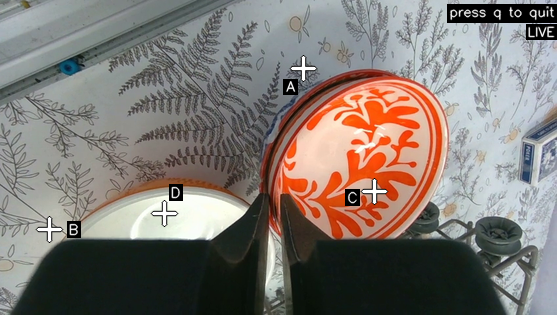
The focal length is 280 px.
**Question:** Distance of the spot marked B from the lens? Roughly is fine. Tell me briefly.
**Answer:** Approximately 18 centimetres.

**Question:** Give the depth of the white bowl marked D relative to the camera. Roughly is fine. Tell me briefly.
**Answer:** Depth: 18 centimetres.

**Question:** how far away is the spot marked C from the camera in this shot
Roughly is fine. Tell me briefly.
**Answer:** About 19 centimetres from the camera.

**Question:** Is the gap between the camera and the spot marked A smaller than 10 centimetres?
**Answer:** no

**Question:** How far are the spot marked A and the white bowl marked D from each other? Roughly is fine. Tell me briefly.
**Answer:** Best guess: 13 centimetres.

